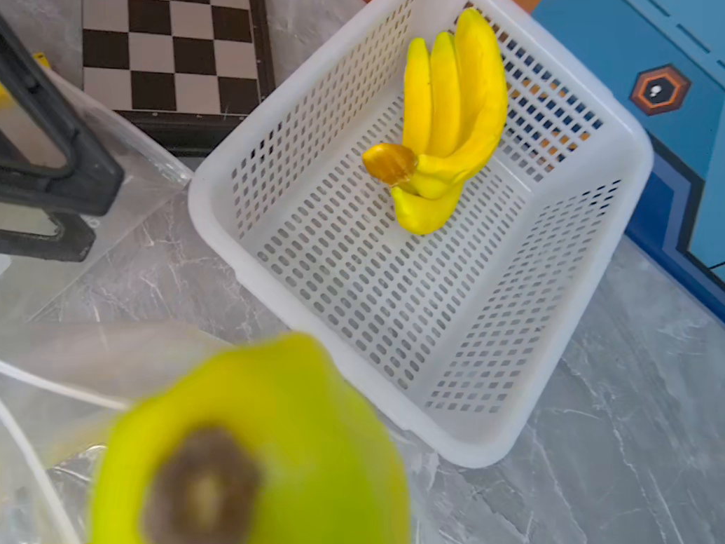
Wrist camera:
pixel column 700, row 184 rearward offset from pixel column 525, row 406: 20.6 cm
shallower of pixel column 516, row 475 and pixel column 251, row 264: pixel column 251, row 264
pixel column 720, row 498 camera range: 50.2 cm
